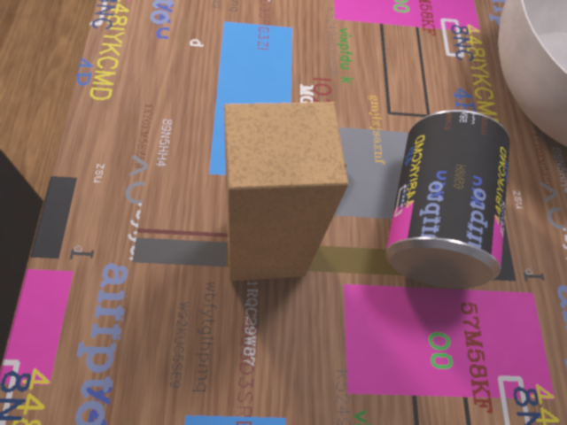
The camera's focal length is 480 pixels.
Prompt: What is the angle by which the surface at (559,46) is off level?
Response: 0 deg.

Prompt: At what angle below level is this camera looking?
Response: 65 deg.

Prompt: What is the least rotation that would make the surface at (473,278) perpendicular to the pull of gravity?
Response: 90 deg.

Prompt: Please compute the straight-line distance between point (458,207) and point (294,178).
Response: 135 mm.

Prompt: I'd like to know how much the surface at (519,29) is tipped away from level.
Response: 88 deg.

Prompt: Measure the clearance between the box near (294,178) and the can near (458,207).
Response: 52 mm.

